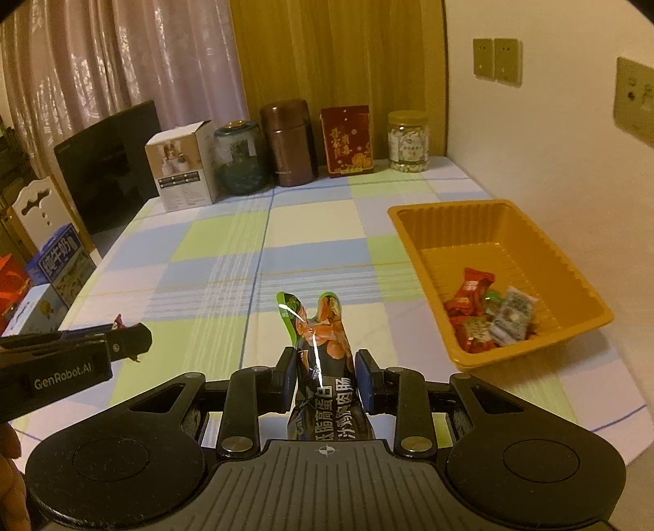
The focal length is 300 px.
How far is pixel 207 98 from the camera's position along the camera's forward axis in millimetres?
1289

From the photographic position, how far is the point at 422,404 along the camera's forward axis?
0.241ft

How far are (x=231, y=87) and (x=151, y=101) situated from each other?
1.741 ft

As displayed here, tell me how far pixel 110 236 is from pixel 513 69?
4.089 feet

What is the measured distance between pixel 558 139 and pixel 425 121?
35.1cm

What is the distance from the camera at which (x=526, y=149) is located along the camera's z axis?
40.4cm

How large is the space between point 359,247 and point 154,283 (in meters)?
0.347

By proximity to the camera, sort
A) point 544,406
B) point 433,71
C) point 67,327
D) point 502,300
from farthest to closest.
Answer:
point 433,71, point 67,327, point 502,300, point 544,406

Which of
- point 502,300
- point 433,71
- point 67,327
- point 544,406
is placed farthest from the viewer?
point 433,71

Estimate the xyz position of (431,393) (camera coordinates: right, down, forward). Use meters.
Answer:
(0.032, 0.034, 0.086)

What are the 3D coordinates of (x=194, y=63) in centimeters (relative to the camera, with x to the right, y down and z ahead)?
(-66.6, -110.9, 114.2)

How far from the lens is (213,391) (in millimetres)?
85

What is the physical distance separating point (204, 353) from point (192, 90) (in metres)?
1.496

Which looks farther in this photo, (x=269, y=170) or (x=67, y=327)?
(x=269, y=170)

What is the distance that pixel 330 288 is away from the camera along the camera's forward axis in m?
0.407

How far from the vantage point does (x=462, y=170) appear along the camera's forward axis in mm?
675

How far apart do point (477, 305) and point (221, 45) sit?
155.0 cm

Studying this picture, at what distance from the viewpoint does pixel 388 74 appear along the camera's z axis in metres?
0.601

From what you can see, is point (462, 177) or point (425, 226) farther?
point (462, 177)

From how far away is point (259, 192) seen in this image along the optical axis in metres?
0.680

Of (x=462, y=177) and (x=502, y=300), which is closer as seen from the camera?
(x=502, y=300)

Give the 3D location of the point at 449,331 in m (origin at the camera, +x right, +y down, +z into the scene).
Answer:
(0.108, 0.042, 0.250)

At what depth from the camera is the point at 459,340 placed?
282 millimetres
